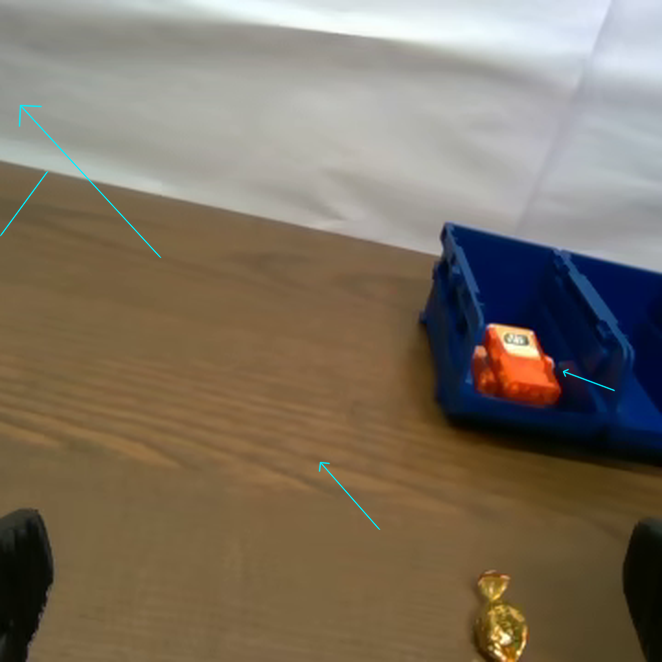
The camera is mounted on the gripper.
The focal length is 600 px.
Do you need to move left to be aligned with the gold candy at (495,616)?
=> No
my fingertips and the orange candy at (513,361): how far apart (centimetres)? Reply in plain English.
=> Close to 32 cm.
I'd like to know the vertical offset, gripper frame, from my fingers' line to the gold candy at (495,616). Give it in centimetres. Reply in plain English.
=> Target offset 16 cm down.
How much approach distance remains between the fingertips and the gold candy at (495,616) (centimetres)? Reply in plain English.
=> Around 12 cm forward.
